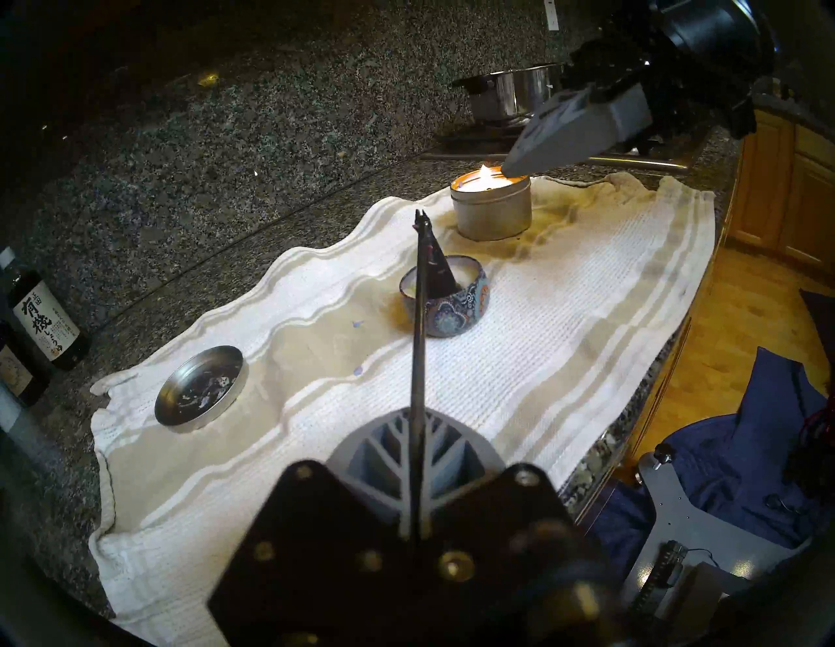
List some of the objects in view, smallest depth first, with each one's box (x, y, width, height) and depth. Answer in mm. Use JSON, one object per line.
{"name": "patterned bowl", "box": [400, 255, 90, 82], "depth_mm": 204}
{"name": "striped towel", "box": [90, 173, 625, 472], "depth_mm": 213}
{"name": "round metal lid", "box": [155, 346, 93, 87], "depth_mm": 239}
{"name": "stainless steel pot", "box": [450, 171, 82, 70], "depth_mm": 295}
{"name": "stainless steel pot", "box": [452, 64, 108, 59], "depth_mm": 542}

